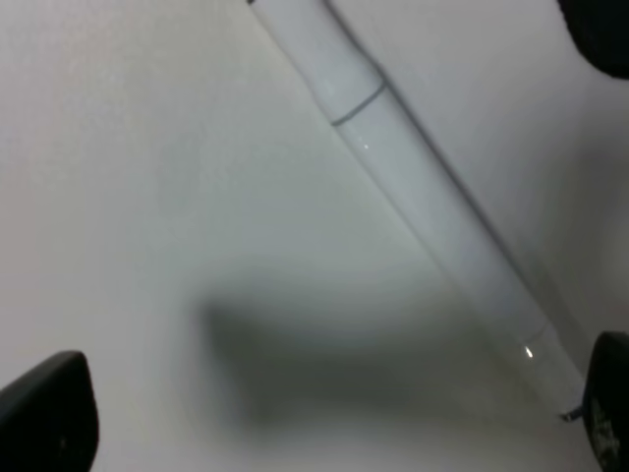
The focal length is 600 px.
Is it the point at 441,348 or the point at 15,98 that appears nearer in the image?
the point at 15,98

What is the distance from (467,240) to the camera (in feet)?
0.534

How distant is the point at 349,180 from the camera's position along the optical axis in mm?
157

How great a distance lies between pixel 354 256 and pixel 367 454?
68 millimetres

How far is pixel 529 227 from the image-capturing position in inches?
6.52

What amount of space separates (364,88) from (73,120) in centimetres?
7.1

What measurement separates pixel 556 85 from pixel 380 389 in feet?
0.323

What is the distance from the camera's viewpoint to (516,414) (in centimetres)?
18.8

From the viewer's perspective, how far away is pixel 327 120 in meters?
0.151

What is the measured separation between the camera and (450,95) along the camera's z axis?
0.151m

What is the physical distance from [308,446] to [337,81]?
0.112 meters

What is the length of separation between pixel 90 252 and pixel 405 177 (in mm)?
84

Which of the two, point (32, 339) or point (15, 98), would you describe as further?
point (32, 339)

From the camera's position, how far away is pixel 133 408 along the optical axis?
0.177m

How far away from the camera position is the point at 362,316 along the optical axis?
17.2 cm

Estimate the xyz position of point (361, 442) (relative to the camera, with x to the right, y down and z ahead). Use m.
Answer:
(0.015, 0.065, 0.188)

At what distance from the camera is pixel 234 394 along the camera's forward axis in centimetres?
17.8

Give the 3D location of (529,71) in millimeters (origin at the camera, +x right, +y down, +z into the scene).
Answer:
(54, -40, 151)

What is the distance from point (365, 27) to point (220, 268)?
7.3 cm

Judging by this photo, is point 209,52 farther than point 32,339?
No

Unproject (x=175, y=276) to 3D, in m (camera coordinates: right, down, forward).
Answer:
(-0.038, 0.012, 0.163)
